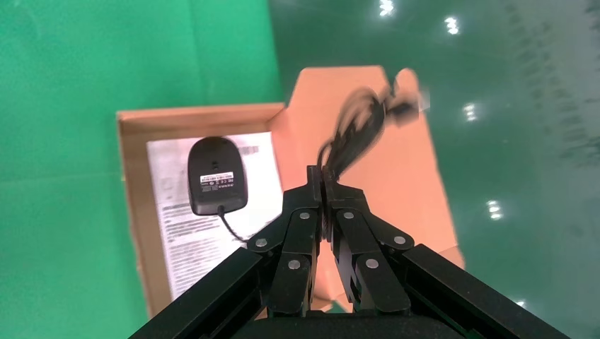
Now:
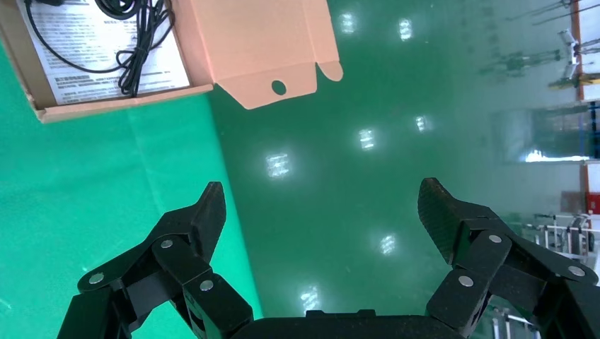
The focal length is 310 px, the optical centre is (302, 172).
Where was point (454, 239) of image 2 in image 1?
on the gripper
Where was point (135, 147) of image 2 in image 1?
out of view
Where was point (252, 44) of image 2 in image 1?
hidden
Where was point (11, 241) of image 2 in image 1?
out of view
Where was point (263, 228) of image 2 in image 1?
out of view
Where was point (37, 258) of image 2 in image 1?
out of view
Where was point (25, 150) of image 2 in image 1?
out of view
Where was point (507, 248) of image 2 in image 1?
on the gripper
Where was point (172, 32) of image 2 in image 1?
hidden
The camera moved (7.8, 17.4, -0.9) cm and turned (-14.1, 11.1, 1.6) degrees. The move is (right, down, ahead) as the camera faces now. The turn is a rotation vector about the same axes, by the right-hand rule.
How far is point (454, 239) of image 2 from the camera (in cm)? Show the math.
Match in image 1: it moves with the camera, so can't triangulate
Depth by eye ≈ 11.6 cm
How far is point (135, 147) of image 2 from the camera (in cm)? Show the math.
Match in image 1: out of view, so can't triangulate
Depth by eye ≈ 37.1 cm
